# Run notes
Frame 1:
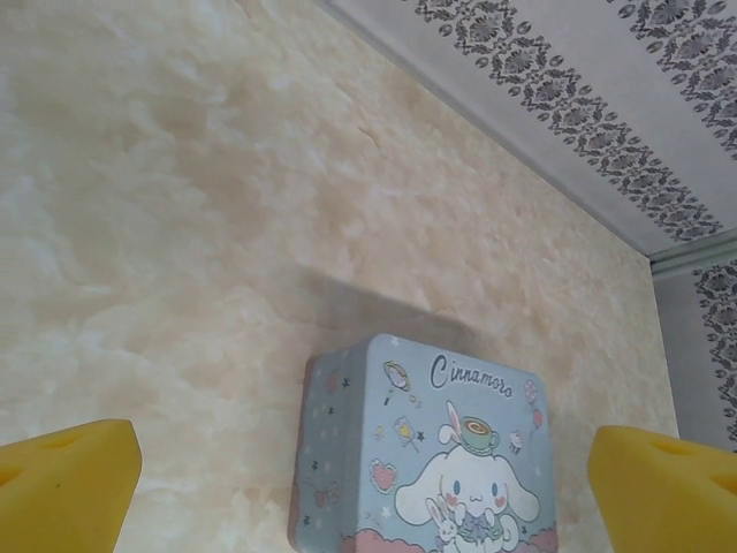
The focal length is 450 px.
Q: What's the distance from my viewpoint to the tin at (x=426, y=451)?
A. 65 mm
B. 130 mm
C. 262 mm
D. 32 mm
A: C
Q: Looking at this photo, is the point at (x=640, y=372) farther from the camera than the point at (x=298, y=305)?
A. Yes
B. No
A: A
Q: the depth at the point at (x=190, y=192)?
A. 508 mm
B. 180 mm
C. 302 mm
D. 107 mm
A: C
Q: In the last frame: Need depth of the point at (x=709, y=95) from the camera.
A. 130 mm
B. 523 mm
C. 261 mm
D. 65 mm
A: B
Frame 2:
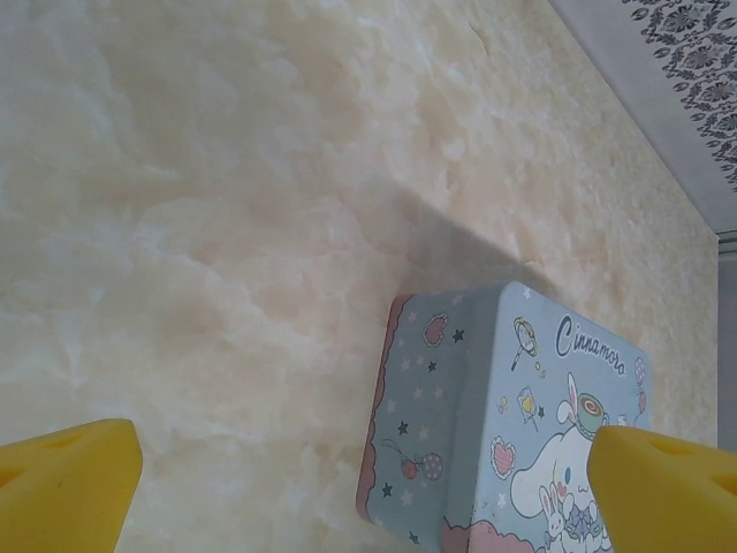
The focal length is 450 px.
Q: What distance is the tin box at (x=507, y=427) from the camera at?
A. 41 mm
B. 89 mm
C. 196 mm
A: C
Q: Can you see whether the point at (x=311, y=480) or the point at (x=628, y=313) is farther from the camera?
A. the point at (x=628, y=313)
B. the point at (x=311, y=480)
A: A
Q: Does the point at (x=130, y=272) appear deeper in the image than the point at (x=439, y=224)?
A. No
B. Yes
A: A
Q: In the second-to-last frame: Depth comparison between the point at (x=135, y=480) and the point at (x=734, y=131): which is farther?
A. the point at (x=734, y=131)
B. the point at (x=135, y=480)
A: A
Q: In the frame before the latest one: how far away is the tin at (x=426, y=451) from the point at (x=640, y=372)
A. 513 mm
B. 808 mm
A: A
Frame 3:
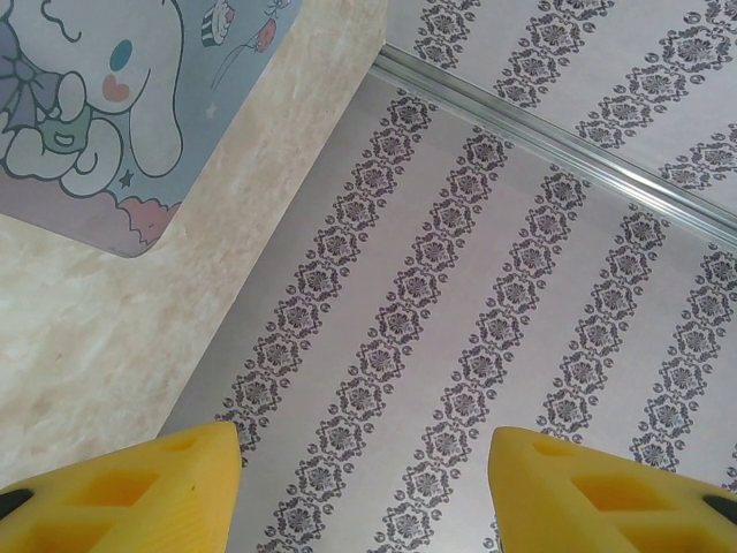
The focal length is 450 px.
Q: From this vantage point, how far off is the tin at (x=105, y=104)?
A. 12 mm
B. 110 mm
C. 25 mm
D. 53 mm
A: B
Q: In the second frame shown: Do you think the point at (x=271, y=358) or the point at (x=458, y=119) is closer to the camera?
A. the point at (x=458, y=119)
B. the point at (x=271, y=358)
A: B
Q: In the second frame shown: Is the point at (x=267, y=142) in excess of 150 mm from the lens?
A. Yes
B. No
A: A
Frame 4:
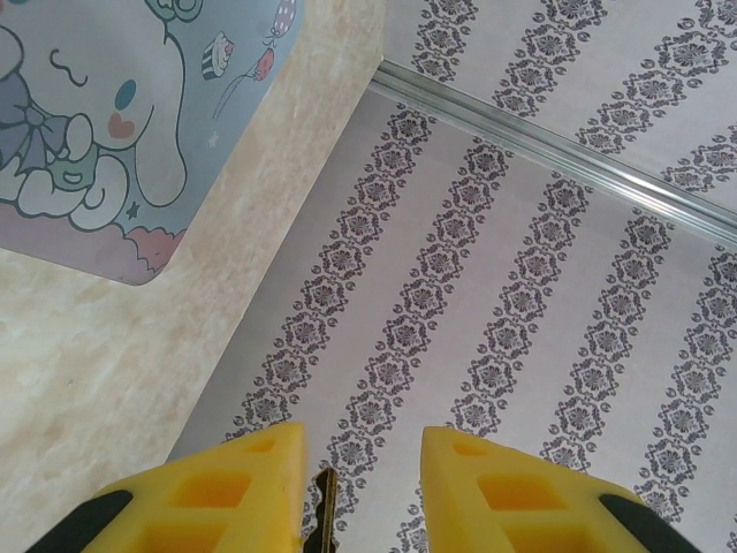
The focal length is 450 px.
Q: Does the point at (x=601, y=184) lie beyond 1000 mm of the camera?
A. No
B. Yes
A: A
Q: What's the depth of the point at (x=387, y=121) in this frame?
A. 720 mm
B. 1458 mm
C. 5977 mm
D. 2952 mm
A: A
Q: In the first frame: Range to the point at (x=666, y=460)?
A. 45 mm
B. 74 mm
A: B
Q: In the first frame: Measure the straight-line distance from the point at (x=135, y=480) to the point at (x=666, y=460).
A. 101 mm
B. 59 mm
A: A
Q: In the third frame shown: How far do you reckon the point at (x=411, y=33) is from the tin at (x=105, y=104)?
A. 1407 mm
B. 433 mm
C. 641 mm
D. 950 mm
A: C
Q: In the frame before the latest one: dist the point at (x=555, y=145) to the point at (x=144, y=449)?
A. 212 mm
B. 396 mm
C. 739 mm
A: C
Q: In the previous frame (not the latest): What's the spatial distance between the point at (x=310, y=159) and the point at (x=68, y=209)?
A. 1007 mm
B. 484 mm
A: B
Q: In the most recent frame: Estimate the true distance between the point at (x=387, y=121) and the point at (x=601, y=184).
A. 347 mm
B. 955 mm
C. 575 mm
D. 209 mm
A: A
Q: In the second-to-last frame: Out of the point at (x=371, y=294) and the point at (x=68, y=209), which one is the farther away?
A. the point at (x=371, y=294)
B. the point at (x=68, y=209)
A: A
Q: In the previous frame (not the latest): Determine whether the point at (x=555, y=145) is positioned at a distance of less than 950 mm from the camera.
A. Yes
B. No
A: A
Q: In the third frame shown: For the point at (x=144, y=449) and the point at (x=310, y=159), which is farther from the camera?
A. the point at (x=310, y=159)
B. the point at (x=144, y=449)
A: A
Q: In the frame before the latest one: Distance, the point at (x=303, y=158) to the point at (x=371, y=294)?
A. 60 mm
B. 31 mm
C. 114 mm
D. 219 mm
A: D
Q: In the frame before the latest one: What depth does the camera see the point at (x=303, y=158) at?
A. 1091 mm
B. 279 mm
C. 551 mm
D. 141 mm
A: C
